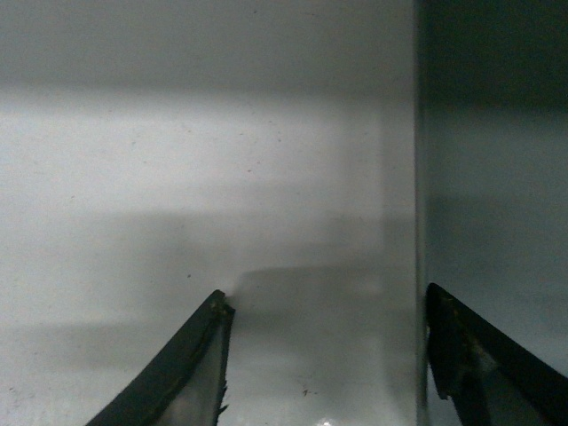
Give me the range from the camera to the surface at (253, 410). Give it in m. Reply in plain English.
In this image, the depth of the surface at (253, 410) is roughly 0.099 meters.
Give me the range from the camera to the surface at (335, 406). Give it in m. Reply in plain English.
In this image, the depth of the surface at (335, 406) is roughly 0.099 meters.
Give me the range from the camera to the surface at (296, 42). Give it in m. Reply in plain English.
In this image, the depth of the surface at (296, 42) is roughly 0.111 meters.
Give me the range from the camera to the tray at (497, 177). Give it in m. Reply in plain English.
In this image, the depth of the tray at (497, 177) is roughly 0.107 meters.
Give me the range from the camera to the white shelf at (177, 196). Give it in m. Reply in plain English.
In this image, the depth of the white shelf at (177, 196) is roughly 0.105 meters.
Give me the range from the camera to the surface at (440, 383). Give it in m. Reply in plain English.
In this image, the depth of the surface at (440, 383) is roughly 0.087 meters.
